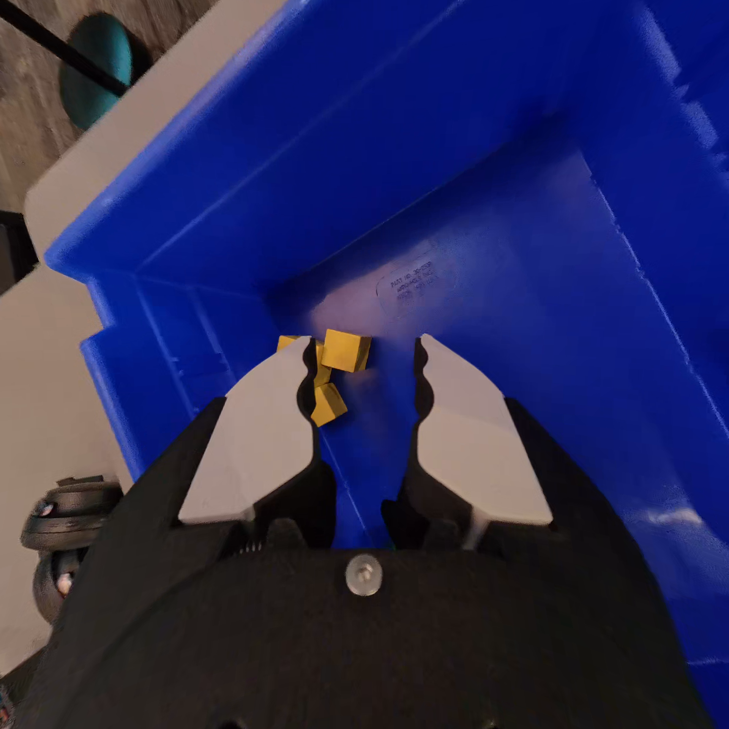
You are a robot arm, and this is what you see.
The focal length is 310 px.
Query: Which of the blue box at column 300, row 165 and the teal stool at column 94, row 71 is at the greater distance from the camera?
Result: The teal stool.
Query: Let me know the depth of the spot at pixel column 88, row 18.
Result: Around 1040 mm.
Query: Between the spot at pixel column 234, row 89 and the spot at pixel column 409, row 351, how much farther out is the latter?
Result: Around 91 mm.
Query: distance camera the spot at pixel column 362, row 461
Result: Around 188 mm.
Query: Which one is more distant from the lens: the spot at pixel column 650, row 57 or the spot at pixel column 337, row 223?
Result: The spot at pixel column 337, row 223.
